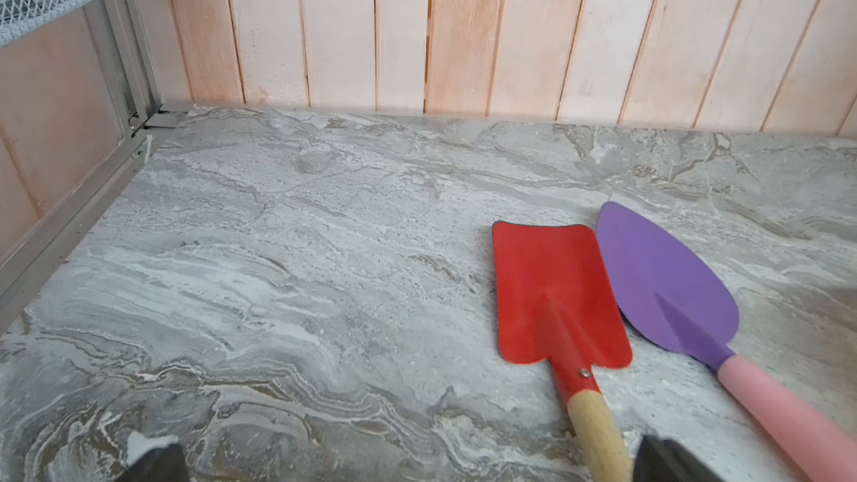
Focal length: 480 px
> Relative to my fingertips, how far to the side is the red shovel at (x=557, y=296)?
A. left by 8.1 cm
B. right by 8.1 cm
B.
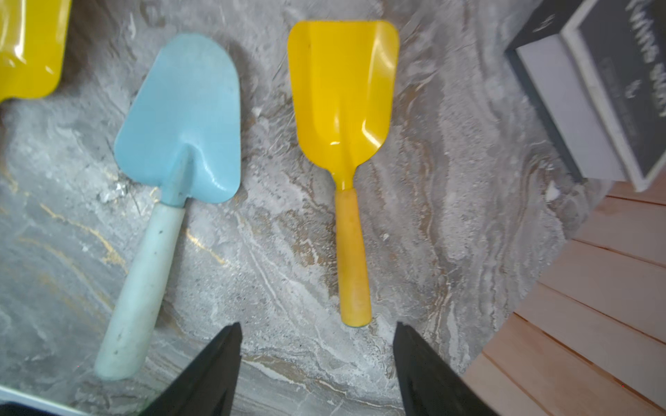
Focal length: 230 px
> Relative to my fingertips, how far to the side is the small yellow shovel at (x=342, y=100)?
Right by 1.4 cm.
